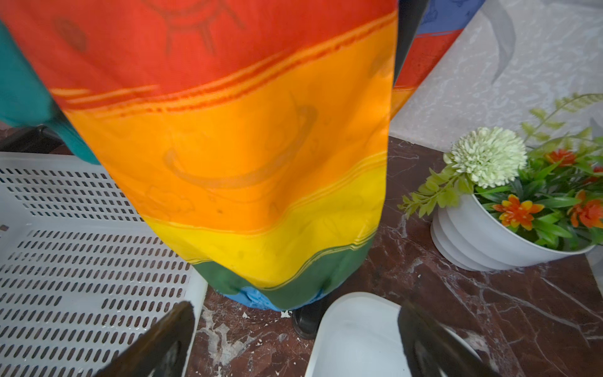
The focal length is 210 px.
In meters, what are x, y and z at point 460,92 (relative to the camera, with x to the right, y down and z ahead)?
(0.316, -0.171, 0.401)

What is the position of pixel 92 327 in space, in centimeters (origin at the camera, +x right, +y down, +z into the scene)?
(-23.6, 15.1, 24.6)

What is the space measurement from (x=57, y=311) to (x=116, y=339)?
0.279 ft

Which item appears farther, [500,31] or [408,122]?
[408,122]

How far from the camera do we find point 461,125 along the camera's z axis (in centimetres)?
43.8

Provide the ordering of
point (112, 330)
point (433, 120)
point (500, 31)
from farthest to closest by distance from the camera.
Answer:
point (433, 120)
point (500, 31)
point (112, 330)

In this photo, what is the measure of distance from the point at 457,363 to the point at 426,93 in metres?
0.48

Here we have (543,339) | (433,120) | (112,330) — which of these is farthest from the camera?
(433,120)

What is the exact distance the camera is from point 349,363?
24.0cm

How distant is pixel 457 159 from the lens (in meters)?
0.24

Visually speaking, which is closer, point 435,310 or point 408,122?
point 435,310

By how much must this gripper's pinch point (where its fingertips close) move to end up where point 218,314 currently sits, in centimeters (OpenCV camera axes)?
(-9.6, 9.5, 16.9)

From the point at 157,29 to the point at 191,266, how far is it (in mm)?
284

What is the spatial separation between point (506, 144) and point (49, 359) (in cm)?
52.6

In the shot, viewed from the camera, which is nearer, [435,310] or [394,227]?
[435,310]

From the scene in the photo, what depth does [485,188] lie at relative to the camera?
24.0 centimetres

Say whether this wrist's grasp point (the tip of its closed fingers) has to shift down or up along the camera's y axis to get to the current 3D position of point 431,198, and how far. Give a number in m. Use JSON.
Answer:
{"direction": "up", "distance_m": 0.041}

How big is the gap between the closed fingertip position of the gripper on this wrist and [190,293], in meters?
0.23

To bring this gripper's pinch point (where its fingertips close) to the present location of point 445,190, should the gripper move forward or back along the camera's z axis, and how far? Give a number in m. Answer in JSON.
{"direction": "forward", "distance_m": 0.145}

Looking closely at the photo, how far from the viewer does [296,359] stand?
243 millimetres

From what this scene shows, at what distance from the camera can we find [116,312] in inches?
10.04

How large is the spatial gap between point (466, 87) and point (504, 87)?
0.06 m

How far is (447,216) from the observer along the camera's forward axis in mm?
285

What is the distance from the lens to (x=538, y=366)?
0.826 feet

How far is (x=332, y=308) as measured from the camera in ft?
0.71

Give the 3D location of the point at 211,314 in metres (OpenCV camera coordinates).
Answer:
(-0.103, 0.146, 0.264)

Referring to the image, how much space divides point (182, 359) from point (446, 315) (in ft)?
1.06
